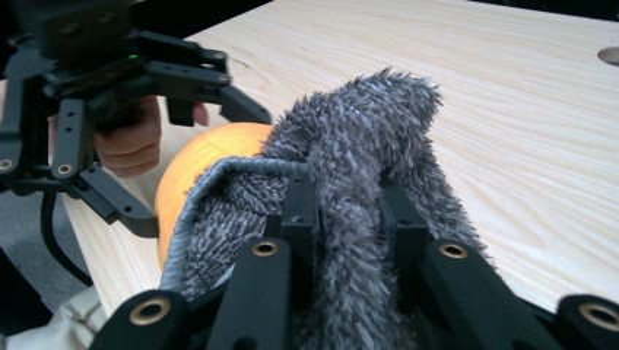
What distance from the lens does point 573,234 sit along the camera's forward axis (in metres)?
0.20

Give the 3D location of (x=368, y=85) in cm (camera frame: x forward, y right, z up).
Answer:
(10.2, 1.9, 2.9)

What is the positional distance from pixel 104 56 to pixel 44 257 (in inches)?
54.90

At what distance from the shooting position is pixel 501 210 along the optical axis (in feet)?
0.74

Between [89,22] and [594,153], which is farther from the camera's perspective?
[594,153]

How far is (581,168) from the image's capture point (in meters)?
0.24

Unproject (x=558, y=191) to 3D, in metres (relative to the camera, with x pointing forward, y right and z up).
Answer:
(0.228, 0.181, -0.012)

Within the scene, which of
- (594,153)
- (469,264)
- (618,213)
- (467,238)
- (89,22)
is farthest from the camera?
(594,153)

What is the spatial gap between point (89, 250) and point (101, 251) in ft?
0.04

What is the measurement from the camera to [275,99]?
0.37 m

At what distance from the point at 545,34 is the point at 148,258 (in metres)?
0.50

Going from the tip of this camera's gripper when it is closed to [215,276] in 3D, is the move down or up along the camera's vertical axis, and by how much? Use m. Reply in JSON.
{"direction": "down", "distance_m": 0.022}

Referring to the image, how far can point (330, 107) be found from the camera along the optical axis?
0.317 ft

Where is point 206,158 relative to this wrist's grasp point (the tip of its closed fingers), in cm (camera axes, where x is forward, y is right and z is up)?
(2.5, -5.3, 1.4)

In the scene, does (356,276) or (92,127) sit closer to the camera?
(356,276)

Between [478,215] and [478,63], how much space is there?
223mm

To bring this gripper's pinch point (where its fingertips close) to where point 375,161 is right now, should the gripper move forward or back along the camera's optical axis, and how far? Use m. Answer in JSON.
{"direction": "back", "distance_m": 0.021}

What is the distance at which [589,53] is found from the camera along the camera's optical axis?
34.8cm

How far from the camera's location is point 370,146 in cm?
9.1

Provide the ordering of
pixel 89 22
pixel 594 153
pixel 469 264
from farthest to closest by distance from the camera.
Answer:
pixel 594 153 → pixel 89 22 → pixel 469 264

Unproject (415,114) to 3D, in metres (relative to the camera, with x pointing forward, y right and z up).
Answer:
(0.098, 0.033, 0.019)

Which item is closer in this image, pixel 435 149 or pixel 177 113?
pixel 177 113

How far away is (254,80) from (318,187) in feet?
1.16

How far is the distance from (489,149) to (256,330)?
0.28 m

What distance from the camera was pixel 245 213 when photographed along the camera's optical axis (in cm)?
9.7

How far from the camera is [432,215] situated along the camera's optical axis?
9.7 cm

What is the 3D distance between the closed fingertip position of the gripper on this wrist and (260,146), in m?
0.04
